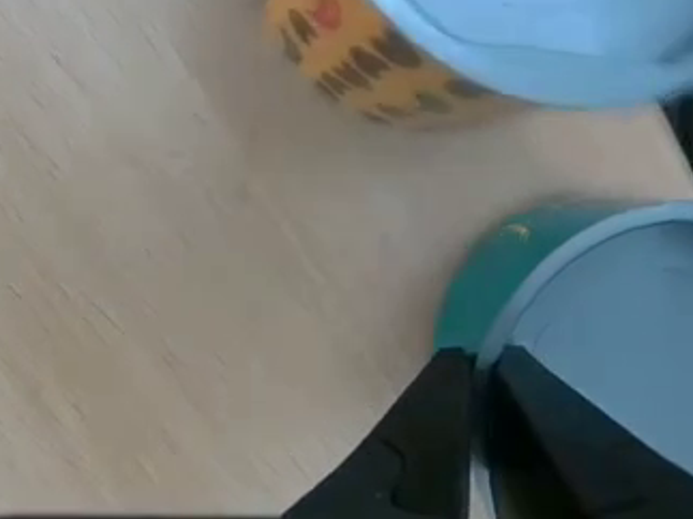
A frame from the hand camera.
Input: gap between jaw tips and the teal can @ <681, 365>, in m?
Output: 0.03
